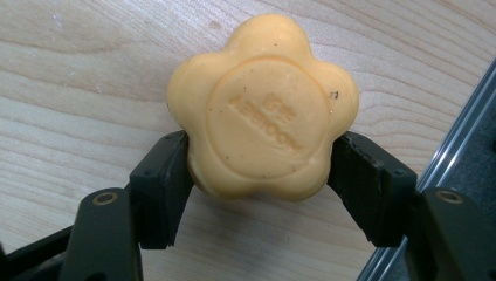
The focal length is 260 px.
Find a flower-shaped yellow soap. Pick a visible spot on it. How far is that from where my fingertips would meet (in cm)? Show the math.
Where the fingertips would meet: pixel (267, 155), depth ≈ 11.2 cm
Flower-shaped yellow soap: pixel (262, 101), depth ≈ 6.8 cm
Forward = object depth - fingertip depth = 6.8 - 11.2 = -4.4 cm
Right of the fingertips ≈ -0.5 cm
Down from the fingertips ≈ -1.7 cm
Distance = sqrt(forward^2 + right^2 + down^2) = sqrt((-4.4)^2 + (-0.5)^2 + (-1.7)^2) = 4.7 cm
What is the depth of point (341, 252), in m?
0.130
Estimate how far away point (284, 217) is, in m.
0.123
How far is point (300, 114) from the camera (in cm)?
6.9
